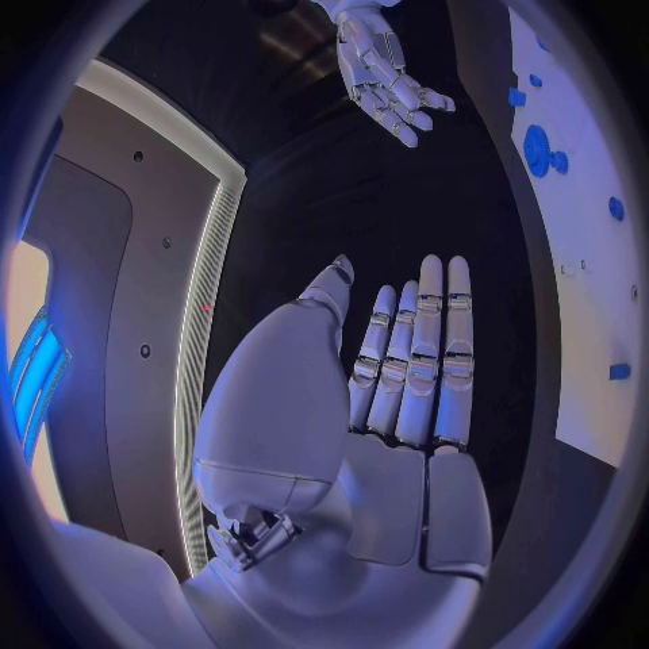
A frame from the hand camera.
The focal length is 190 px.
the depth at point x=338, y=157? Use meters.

0.801

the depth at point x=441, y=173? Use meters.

0.526

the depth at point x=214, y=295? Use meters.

1.193

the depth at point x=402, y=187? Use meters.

0.606

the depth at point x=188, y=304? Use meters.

1.090

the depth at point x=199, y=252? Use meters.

1.119

